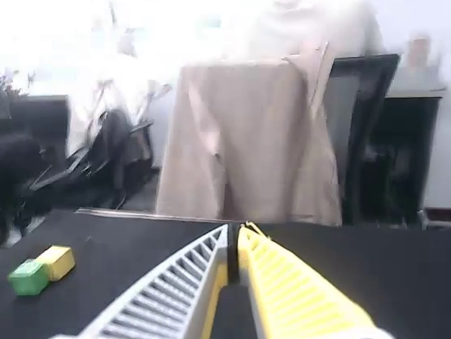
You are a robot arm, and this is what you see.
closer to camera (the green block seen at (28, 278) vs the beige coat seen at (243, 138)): The green block
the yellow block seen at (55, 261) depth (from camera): 19.3 inches
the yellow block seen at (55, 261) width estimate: 1.5 inches
